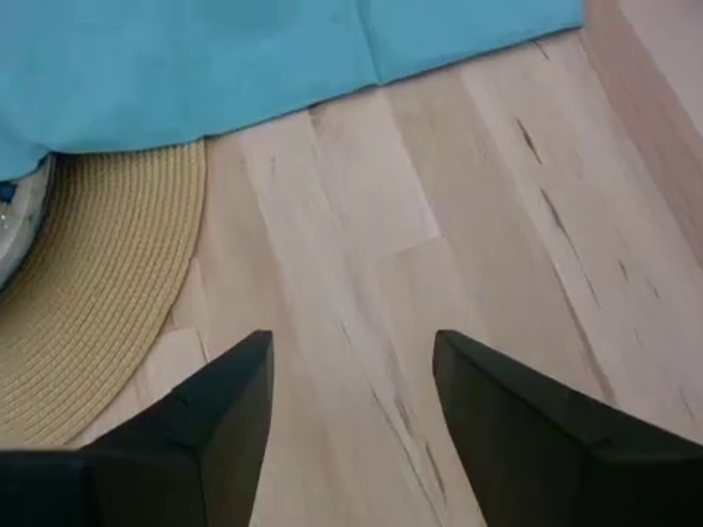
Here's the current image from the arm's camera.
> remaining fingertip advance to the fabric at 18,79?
It's 220 mm.
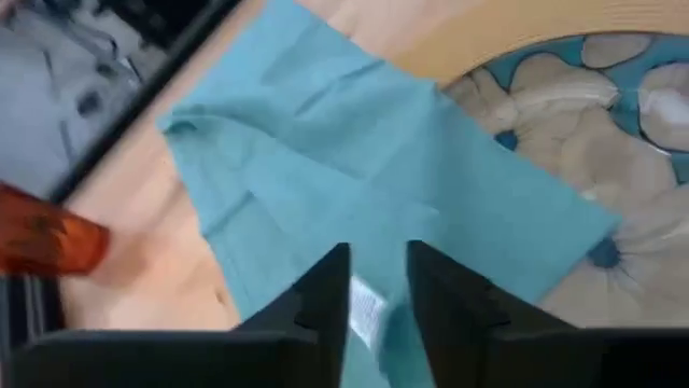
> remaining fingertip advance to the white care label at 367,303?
It's 67 mm.
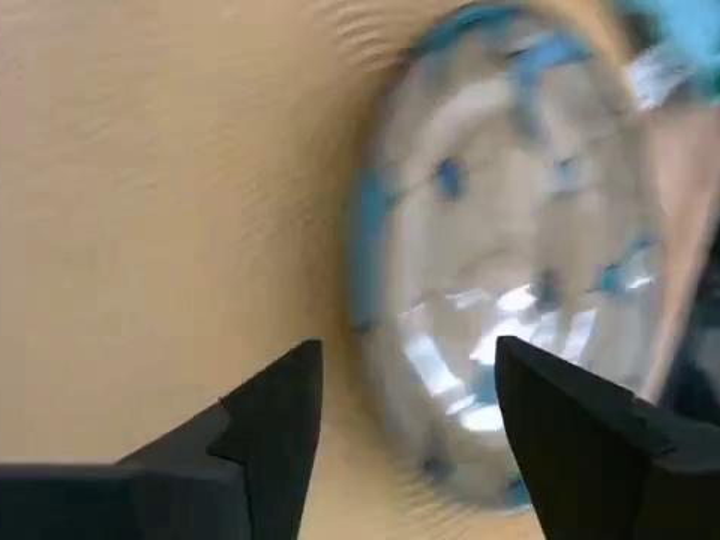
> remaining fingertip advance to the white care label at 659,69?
It's 267 mm.
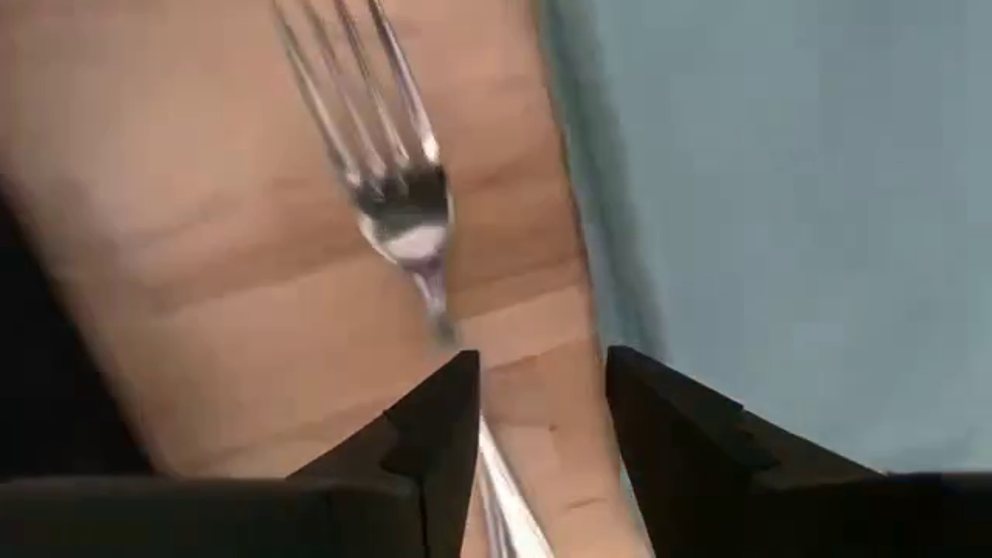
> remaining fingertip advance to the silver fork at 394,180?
It's 42 mm.
